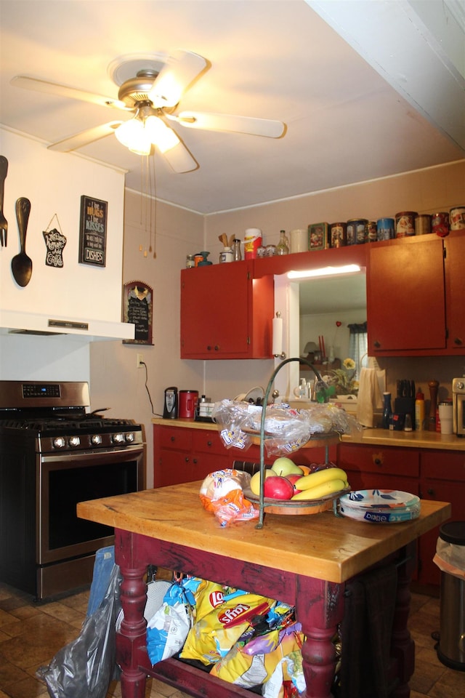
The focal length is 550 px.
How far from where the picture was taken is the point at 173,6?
6.72 feet

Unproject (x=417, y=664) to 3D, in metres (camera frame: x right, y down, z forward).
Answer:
(0.75, 1.28, 2.23)

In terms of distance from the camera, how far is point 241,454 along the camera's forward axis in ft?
12.2

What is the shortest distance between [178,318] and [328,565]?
3462mm

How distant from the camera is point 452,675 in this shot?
2164 mm

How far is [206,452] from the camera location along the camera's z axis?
3910mm

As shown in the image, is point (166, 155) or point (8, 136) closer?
point (166, 155)

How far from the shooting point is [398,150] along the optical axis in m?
3.29

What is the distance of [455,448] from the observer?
2830 millimetres

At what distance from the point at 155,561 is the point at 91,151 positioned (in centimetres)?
265

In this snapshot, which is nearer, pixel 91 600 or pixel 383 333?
pixel 91 600

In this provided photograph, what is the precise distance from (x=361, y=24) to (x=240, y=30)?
0.47 meters

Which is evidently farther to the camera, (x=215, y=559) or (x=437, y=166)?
(x=437, y=166)

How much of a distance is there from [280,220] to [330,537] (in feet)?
10.6

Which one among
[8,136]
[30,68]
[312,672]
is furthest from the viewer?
[8,136]

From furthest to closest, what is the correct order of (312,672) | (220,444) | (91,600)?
(220,444), (91,600), (312,672)

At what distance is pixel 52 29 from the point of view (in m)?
2.18

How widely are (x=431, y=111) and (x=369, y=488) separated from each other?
2.03m

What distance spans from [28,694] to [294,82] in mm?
2768

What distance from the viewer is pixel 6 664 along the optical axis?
2.23 m

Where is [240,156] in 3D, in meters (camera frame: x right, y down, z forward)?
(0.05, -1.19, 3.42)

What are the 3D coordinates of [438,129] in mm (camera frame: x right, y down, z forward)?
(1094, -1167, 2920)

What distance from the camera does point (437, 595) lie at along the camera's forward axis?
296 cm
